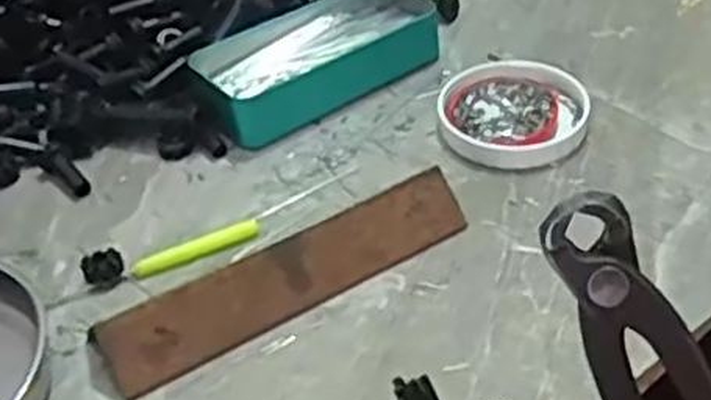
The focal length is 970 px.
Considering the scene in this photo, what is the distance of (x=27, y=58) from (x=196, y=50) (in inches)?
4.45

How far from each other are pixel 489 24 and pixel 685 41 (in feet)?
0.456

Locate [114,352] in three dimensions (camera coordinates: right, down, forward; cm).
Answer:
(-10.5, 6.7, 46.4)

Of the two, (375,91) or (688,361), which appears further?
(375,91)

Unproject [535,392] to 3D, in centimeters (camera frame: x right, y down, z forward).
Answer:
(8.1, 8.7, 43.8)

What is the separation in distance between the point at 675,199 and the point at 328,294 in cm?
19.7

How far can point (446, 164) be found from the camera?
0.567 m

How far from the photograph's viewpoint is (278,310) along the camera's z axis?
483mm

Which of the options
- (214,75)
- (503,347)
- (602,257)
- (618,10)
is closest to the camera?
(602,257)

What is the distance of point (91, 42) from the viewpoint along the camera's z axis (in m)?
0.655

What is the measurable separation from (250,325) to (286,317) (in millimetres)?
17

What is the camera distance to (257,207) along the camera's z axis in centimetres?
55.3

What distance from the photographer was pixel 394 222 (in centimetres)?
50.8

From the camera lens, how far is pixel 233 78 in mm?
611

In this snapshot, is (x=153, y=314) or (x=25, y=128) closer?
(x=153, y=314)

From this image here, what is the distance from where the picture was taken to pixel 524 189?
54.0 cm

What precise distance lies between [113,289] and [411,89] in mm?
226

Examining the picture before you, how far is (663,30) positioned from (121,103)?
1.191 ft

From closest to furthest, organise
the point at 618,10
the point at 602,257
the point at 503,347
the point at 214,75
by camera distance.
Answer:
the point at 602,257 → the point at 503,347 → the point at 214,75 → the point at 618,10

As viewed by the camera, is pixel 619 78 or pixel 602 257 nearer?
pixel 602 257

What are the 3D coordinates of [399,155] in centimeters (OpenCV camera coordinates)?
(2.6, -2.6, 57.6)

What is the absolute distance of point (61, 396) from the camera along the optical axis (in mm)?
469

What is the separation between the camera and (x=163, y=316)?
18.39 inches
